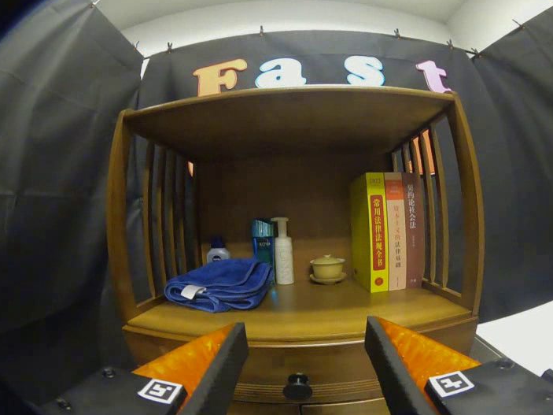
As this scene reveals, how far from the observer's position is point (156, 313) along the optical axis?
1.246 ft

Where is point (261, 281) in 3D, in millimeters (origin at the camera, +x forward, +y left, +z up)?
(461, 30, -157)

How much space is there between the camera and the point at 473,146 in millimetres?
302

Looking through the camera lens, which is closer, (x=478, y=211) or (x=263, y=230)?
(x=478, y=211)

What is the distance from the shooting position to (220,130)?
19.00 inches

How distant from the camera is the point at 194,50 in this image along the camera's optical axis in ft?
3.501

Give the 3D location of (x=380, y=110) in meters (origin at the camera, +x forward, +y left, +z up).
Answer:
(0.397, -0.176, 0.199)

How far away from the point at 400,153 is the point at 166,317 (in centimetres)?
69.0

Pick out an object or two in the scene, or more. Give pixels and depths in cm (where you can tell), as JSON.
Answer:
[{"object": "folded blue towel", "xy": [220, 284], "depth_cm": 42.8}, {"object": "small blue-capped bottle", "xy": [218, 249], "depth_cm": 63.5}, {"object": "top shelf", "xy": [290, 112], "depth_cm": 41.6}, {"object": "white table", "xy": [552, 333]}, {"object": "wooden cabinet", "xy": [297, 322], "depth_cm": 34.8}, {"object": "small lidded cup", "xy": [328, 268], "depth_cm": 56.0}]

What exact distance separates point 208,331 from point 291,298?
0.672 feet

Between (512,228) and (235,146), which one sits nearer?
(235,146)

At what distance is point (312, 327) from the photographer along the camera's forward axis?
0.326 meters

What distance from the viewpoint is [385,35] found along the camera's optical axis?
3.056 ft

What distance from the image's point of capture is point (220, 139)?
0.534 m

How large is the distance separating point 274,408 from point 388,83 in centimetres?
124.4

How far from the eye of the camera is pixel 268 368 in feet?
0.916

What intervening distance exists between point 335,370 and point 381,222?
330 mm
